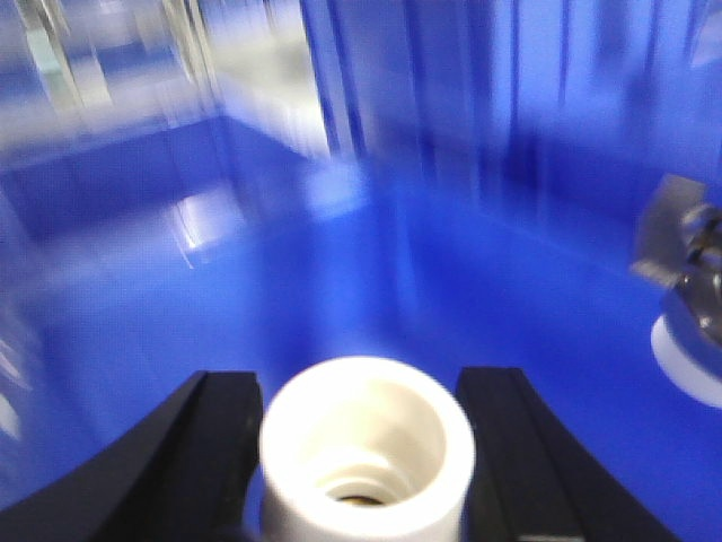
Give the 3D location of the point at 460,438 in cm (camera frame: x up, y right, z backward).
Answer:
(-3.1, 1.8, -8.9)

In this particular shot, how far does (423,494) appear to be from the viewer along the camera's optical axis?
8.1 centimetres

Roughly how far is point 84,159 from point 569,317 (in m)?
0.704

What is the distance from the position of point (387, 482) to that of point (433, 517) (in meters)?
0.024

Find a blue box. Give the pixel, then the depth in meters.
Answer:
[339, 271], 0.480 meters

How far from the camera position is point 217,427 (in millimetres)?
92

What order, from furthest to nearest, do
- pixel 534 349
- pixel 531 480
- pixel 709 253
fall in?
pixel 534 349 > pixel 709 253 > pixel 531 480

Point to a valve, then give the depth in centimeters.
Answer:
(367, 446), 10.3 centimeters

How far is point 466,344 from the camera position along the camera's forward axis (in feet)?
1.490

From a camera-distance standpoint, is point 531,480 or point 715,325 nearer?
point 531,480

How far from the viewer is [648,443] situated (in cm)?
33.5

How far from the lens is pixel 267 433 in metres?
0.094

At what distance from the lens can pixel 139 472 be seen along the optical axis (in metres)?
0.075

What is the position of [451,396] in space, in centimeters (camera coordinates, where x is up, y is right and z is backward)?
(-2.6, 1.8, -9.8)

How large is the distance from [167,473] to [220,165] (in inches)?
32.68

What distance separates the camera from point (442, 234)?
1.545 ft

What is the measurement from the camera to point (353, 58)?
687 millimetres

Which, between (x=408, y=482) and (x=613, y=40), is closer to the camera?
(x=408, y=482)

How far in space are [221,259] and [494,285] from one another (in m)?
0.216
